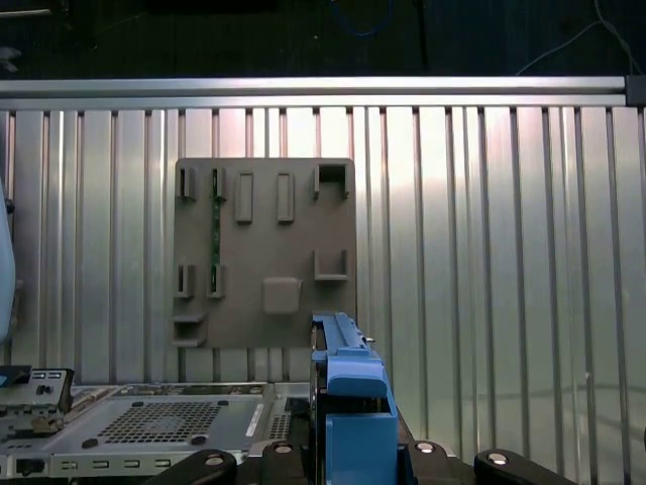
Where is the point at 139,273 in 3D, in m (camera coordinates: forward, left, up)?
(0.457, 0.211, -0.030)

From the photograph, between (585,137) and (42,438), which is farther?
(585,137)

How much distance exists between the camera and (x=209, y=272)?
44.1cm

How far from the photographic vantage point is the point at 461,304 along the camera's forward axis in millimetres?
466

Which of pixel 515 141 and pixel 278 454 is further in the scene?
pixel 515 141

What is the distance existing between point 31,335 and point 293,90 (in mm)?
413

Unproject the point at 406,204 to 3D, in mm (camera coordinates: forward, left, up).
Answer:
(470, -98, 51)

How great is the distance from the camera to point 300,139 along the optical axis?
470mm

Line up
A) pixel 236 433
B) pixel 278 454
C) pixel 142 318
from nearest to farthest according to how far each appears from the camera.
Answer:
pixel 278 454 < pixel 236 433 < pixel 142 318

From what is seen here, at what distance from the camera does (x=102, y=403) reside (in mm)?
384

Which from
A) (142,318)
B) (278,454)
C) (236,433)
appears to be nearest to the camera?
(278,454)

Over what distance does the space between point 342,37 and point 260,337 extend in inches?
46.49

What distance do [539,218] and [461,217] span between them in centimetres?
9.4

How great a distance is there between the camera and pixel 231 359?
0.46m

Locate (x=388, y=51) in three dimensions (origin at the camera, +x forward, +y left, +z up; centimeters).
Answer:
(131.4, -21.4, 65.0)

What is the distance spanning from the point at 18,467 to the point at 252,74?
1243 millimetres

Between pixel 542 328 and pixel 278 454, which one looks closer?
pixel 278 454

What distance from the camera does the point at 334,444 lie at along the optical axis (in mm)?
111

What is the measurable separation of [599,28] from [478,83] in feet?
4.18

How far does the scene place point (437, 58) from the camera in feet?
4.33

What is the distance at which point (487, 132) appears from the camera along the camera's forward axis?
1.565 ft

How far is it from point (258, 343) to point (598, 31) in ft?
5.22

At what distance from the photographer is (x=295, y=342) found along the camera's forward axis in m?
0.45
